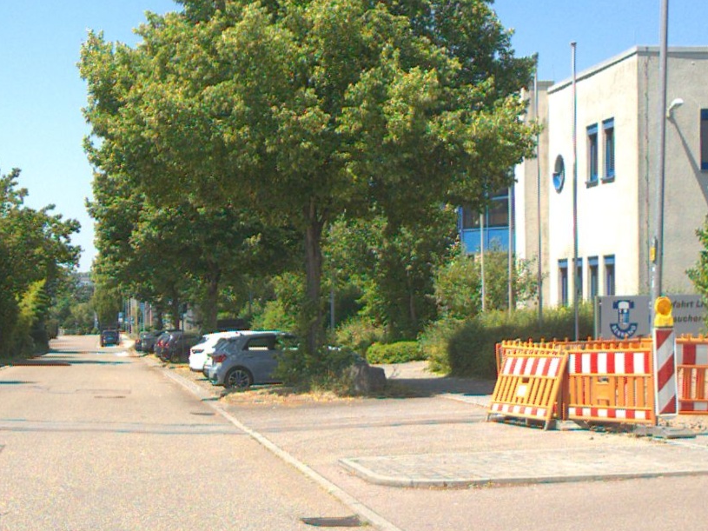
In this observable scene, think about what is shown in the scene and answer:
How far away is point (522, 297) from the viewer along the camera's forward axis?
142ft

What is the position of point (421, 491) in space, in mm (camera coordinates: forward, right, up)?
(13578, 651, -2073)

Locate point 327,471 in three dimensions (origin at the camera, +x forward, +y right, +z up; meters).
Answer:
(15.60, -0.30, -2.19)

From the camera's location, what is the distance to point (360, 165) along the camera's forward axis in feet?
94.6

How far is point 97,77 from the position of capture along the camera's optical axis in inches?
1228

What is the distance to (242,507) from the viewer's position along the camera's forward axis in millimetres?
12671

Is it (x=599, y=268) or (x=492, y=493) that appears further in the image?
(x=599, y=268)

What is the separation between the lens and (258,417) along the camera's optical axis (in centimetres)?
2565

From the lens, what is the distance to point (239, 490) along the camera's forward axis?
14.1 meters

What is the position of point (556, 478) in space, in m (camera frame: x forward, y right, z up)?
(13.77, 1.95, -1.97)

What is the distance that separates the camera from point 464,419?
74.2 feet

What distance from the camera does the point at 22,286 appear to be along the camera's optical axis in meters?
70.0

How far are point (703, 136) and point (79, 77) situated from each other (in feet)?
66.9

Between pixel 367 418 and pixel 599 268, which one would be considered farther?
pixel 599 268

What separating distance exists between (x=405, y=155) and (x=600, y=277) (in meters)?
11.8

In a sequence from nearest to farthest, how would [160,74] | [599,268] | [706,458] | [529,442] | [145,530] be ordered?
1. [145,530]
2. [706,458]
3. [529,442]
4. [160,74]
5. [599,268]

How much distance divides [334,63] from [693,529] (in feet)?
63.4

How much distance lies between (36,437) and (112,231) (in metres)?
40.0

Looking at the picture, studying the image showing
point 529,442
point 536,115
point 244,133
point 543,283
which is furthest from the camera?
point 543,283

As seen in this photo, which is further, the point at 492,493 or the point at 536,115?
the point at 536,115

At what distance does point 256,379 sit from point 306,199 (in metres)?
5.54

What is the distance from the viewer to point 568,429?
19674 mm

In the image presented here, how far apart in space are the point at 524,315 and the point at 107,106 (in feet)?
40.5
